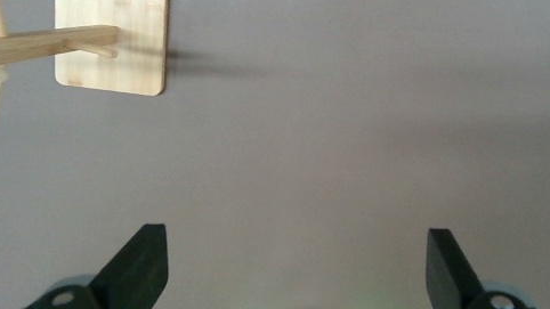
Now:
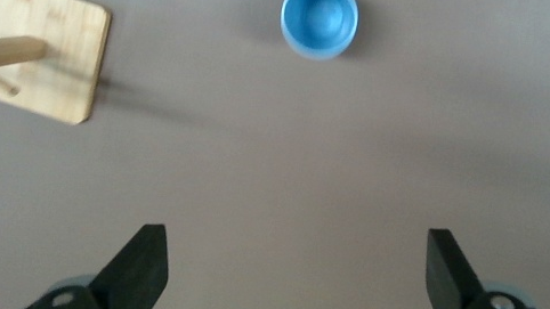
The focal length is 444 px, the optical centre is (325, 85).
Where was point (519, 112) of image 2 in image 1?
[545, 9]
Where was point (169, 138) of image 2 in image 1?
[237, 93]
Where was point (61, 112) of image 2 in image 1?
[140, 88]
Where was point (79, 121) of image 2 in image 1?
[157, 93]
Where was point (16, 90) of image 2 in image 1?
[100, 73]
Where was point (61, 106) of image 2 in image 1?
[139, 82]
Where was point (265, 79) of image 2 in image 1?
[312, 23]
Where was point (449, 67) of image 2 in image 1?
out of view
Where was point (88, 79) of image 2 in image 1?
[158, 53]
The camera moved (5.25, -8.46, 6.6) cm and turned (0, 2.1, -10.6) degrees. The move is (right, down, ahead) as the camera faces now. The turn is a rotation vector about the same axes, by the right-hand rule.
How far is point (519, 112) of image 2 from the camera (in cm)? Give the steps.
Match in image 1: (545, 9)
Lens distortion: small
With the camera's turn undone = (545, 9) rotated by (0, -2.1, 10.6) degrees = (535, 50)
Disparity in y = 50 - 112 = -62 px
Pixels from centre = 50 - 85 = -35 px
Depth = (focal length × move down - pixels from centre × move ahead) / disparity = (444 × (-8.46) - (-35) × 6.6) / (-62) = (-3756.24 - (-231)) / (-62) = -3525.24 / (-62) = 56.9 cm
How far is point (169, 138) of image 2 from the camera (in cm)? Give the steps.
Match in image 1: (237, 93)
Lens distortion: small
With the camera's turn undone = (237, 93) rotated by (0, -2.1, 10.6) degrees = (220, 75)
Disparity in y = 75 - 138 = -63 px
Pixels from centre = 75 - 85 = -10 px
Depth = (focal length × move down - pixels from centre × move ahead) / disparity = (444 × (-8.46) - (-10) × 6.6) / (-63) = (-3756.24 - (-66)) / (-63) = -3690.24 / (-63) = 58.6 cm
